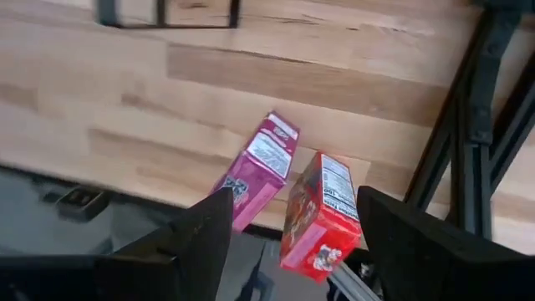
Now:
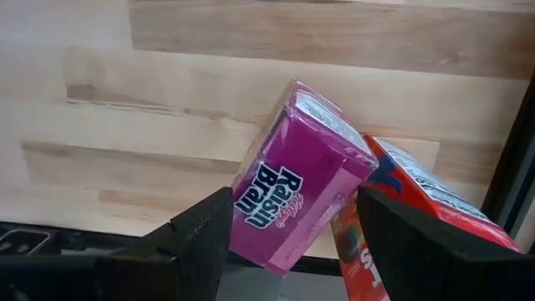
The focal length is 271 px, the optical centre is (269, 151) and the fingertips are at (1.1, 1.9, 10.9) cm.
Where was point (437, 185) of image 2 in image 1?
[337, 194]
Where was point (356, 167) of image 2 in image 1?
[275, 184]
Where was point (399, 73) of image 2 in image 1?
[344, 113]
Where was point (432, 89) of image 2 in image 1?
[367, 126]
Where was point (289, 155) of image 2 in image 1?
[242, 173]
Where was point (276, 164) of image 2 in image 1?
[235, 176]
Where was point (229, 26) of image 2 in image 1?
[229, 69]
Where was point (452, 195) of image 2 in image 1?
[342, 201]
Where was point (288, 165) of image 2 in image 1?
[241, 178]
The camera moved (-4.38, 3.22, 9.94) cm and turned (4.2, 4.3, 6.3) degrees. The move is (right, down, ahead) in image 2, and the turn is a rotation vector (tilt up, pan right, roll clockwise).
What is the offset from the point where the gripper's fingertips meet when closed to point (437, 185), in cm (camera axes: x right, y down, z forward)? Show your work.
In image 1: (337, 194)
Lens distortion: small
Corrected for the turn = (337, 194) rotated by (-4.2, -4.3, -6.3) degrees = (322, 207)
Shift in x = 322 − 437 = -115 px
Pixels from centre = 322 − 269 = 53 px
Depth = (focal length × move right − pixels from centre × move ahead) / shift = (271 × (-4.38) − 53 × 9.94) / (-115) = (-1186.98 − 526.82) / (-115) = -1713.8 / (-115) = 14.9 cm
Right of the camera = (x − centre x) × depth / focal length = (437 − 269) × 14.9 / 271 = 9.2 cm
Down from the camera = (y − centre y) × depth / focal length = (185 − 151) × 14.9 / 271 = 1.9 cm
From the fingertips = (right, down, depth) − fingertips = (9.2, 1.9, 14.9) − (1.1, 1.9, 10.9) = (8.1, 0.0, 4.0) cm
Between the fingers? no
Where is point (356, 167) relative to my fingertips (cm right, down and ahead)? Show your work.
In image 1: (275, 184)
Lens distortion: small
Corrected for the turn = (275, 184) rotated by (-4.2, -4.3, -6.3) degrees = (259, 205)
Shift in x = 259 − 356 = -97 px
Pixels from centre = 259 − 269 = -10 px
Depth = (focal length × move right − pixels from centre × move ahead) / shift = (271 × (-4.38) − (-10) × 9.94) / (-97) = (-1186.98 − (-99.4)) / (-97) = -1087.58 / (-97) = 11.2 cm
Right of the camera = (x − centre x) × depth / focal length = (356 − 269) × 11.2 / 271 = 3.6 cm
Down from the camera = (y − centre y) × depth / focal length = (167 − 151) × 11.2 / 271 = 0.7 cm
From the fingertips = (right, down, depth) − fingertips = (3.6, 0.7, 11.2) − (1.1, 1.9, 10.9) = (2.5, -1.2, 0.3) cm
Between the fingers? maybe
